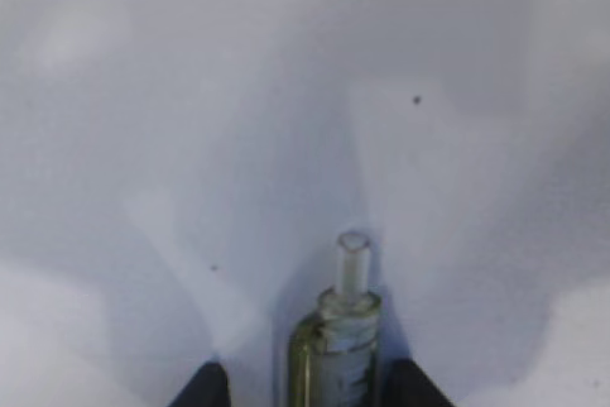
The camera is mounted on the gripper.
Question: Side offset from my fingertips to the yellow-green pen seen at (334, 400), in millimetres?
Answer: 5 mm to the right.

